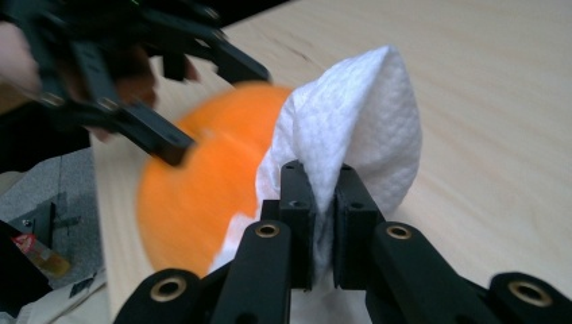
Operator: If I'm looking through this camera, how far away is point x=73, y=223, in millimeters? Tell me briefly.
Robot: Close to 1173mm.
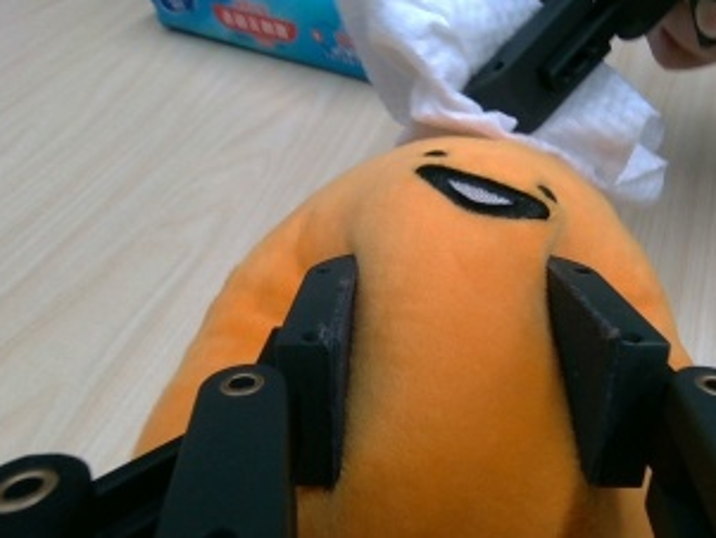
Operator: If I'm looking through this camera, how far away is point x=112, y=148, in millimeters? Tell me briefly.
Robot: Close to 281mm.
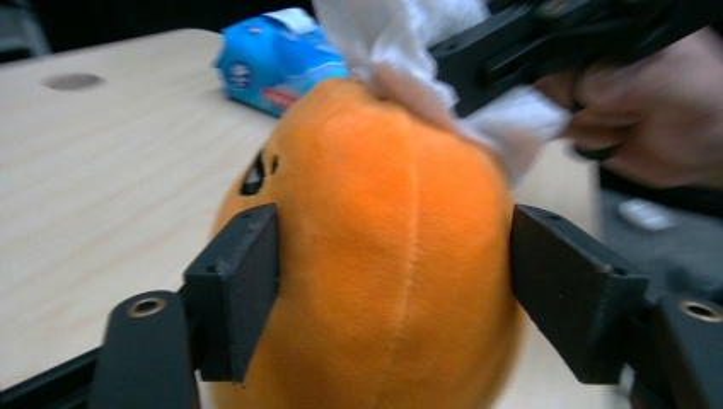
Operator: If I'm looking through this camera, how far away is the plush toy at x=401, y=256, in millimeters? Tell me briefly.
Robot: Close to 93mm.
